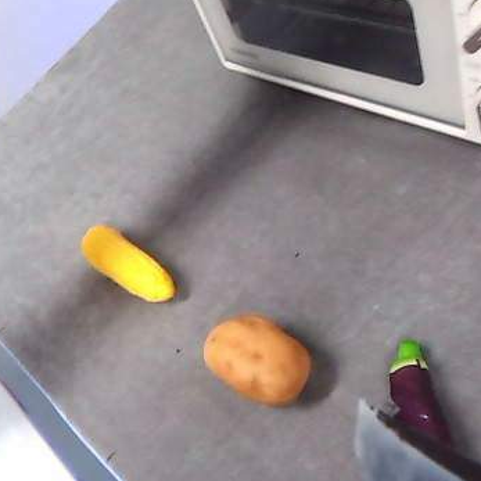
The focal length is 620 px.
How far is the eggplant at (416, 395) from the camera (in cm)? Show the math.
Physical size ≈ 2.8 cm
Edges: (396, 403), (434, 390)
Size in the image = sqrt((434 - 396)^2 + (403 - 390)^2) = 40 px
Distance from the camera = focal length * physical size / size in the image = 620 * 2.8 / 40 = 43.4 cm
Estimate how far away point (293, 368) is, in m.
0.467
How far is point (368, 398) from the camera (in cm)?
47.6
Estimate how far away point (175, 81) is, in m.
0.785
